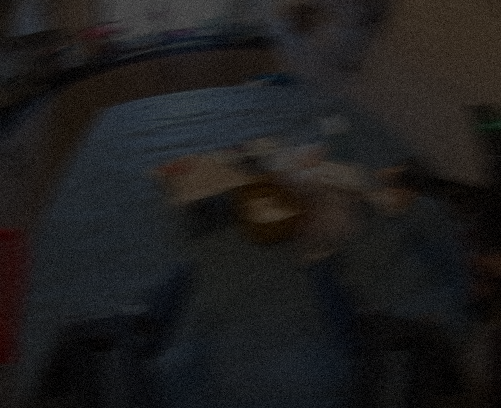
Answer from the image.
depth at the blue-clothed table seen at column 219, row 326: 5.6 inches
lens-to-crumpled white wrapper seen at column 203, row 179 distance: 7.5 inches
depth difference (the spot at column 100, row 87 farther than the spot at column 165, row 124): 26.5 inches
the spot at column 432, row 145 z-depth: 17.2 inches
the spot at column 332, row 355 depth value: 4.9 inches
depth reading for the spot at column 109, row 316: 5.3 inches
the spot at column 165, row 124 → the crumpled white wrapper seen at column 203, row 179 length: 9.8 inches
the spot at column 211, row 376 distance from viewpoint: 4.5 inches
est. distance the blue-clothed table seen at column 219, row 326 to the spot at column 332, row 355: 3.5 inches
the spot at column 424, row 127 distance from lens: 17.7 inches
